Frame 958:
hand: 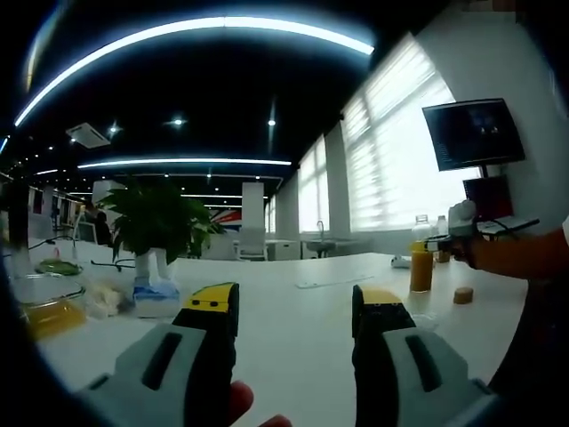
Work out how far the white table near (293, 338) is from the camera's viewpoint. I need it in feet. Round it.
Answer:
1 ft
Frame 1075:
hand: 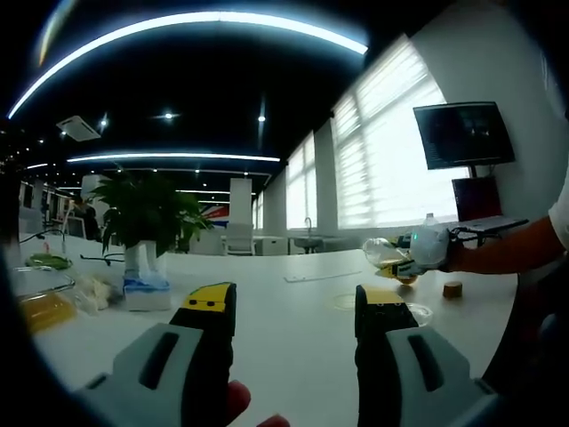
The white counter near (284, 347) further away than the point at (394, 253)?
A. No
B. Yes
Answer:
A
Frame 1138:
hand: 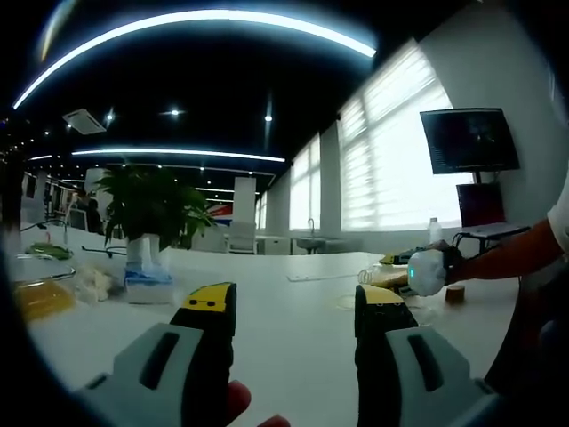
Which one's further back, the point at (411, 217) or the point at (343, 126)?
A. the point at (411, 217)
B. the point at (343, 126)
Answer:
B
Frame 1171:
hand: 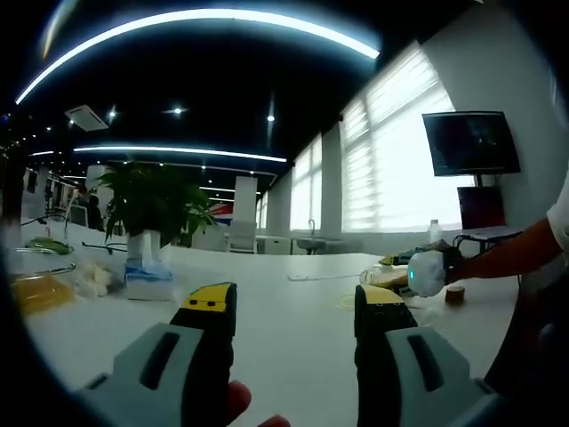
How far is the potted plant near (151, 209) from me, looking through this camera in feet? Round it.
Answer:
1 ft
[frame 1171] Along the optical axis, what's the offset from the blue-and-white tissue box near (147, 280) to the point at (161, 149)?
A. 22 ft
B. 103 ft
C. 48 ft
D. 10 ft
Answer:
D
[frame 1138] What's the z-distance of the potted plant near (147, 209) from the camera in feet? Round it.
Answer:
1 ft
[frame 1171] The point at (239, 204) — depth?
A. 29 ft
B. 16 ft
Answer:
B
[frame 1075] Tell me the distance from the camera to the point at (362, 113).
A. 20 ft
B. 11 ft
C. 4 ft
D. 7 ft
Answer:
D
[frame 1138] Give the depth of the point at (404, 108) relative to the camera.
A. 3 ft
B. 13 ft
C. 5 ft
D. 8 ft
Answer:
C
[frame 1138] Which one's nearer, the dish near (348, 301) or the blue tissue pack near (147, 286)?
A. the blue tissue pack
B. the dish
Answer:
A
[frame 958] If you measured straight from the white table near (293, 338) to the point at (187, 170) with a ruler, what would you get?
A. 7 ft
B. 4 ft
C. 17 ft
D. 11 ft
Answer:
C
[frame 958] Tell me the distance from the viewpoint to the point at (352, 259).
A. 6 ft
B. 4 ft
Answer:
B
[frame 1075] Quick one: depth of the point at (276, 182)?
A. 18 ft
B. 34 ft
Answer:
A
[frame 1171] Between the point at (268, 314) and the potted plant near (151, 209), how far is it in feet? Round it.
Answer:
1 ft
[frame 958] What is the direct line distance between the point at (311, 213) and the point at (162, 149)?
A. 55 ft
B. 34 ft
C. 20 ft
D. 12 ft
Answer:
D
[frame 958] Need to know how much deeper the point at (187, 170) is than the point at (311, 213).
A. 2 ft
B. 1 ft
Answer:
A
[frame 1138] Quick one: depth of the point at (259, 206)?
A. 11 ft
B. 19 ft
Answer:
B
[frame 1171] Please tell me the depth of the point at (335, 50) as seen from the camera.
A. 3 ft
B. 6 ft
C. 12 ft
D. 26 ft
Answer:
B
